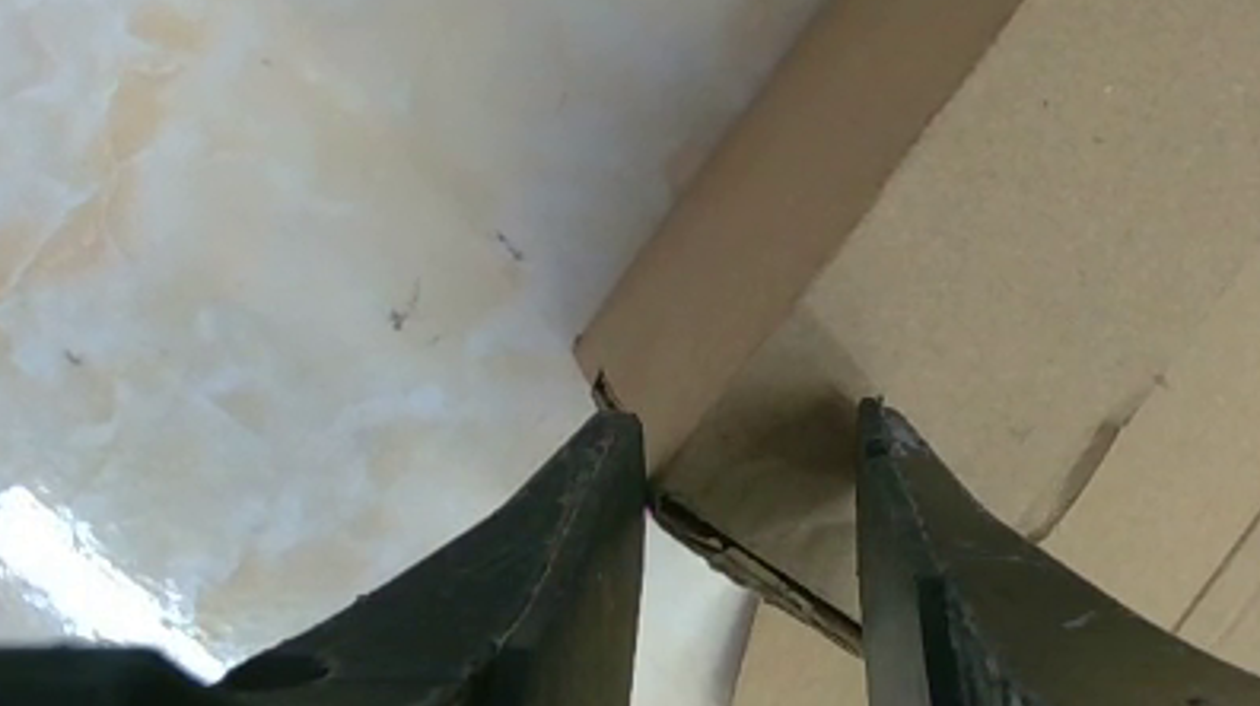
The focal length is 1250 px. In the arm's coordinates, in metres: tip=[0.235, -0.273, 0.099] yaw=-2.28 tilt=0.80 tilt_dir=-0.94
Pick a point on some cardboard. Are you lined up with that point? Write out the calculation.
Cardboard: at (1035, 135)
Where the gripper would land if lowered straight down: (746, 441)
Offset right in the image ≈ 0.035 m
Offset up in the image ≈ 0.037 m
Image right, in the arm's axes = (cos(yaw), sin(yaw)) = (cos(-2.28), sin(-2.28)) = (-0.651, -0.759)
Image up, in the arm's axes = (-sin(yaw), cos(yaw)) = (0.759, -0.651)
Move = offset right × image right + offset up × image up = 0.035 × (-0.651, -0.759) + 0.037 × (0.759, -0.651) = (0.005, -0.051) m
New position = tip + move = (0.235, -0.273) + (0.005, -0.051) = (0.240, -0.324) m
Distance to move = √(0.005² + (-0.051)²) = 0.051 m
Lined up (within 0.02 m)? 0.051 ≥ 0.02, so no
